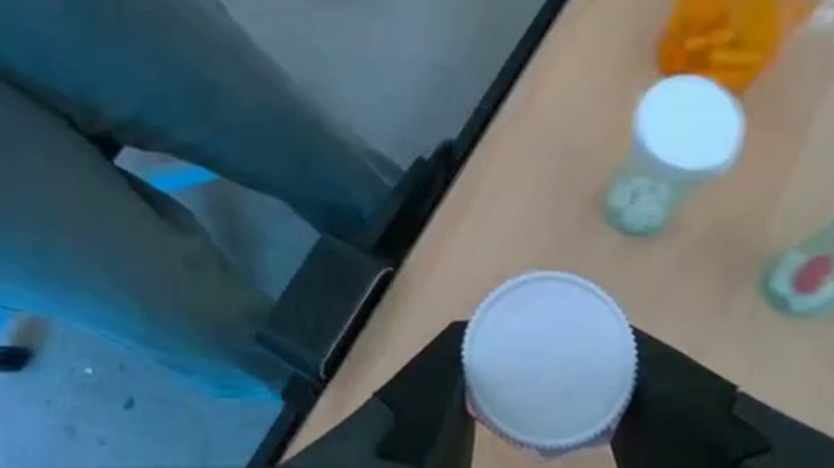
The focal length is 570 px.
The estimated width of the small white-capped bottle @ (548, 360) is 26 mm.
